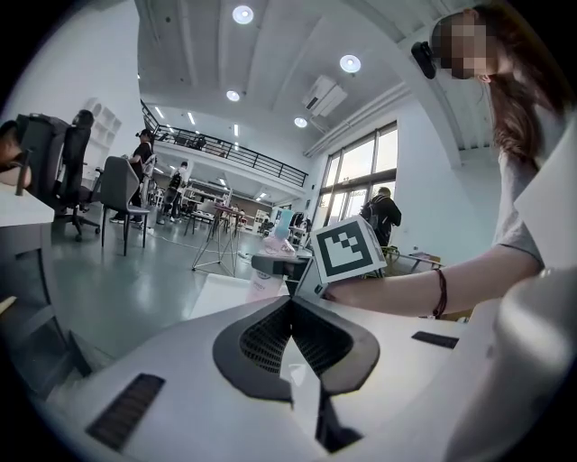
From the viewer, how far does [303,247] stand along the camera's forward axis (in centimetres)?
533.3

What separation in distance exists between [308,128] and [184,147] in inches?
218.38

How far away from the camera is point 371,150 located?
11.312 feet

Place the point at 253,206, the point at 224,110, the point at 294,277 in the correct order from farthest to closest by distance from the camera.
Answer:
the point at 253,206
the point at 224,110
the point at 294,277

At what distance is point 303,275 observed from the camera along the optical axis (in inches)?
6.02

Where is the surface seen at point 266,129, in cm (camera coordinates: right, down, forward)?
(-110.1, -473.1, 559.4)

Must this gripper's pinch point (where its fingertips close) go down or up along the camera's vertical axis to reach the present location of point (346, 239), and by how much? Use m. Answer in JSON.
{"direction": "up", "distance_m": 0.042}

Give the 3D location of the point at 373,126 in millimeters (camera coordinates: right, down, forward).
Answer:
(2607, -3182, 3250)

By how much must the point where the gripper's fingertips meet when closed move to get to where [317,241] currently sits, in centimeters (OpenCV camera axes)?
(2.5, -3.9, 4.7)

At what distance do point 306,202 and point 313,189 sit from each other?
0.65 metres

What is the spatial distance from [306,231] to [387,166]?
339.8cm

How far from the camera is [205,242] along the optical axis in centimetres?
219.1

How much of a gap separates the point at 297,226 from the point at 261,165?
327.2 centimetres

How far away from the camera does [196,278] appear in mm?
1041

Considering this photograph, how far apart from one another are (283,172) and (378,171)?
4227 millimetres

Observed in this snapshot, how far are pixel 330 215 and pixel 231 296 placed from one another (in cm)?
475.7

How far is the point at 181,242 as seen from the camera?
5.801 ft

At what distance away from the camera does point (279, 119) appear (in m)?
5.43

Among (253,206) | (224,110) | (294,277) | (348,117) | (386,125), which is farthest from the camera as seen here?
(253,206)

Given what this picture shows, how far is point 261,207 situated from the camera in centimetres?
797.8

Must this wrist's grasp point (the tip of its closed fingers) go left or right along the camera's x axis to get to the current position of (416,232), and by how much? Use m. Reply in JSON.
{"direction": "right", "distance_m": 2.133}

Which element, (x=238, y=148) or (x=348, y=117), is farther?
(x=238, y=148)

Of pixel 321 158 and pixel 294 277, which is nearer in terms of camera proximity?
pixel 294 277

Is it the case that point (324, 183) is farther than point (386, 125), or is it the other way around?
point (324, 183)

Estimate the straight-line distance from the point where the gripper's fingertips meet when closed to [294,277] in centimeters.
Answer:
7.0

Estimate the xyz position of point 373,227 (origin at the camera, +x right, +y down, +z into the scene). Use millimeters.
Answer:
(1063, -16, 1572)

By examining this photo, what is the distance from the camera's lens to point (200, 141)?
4.78 meters
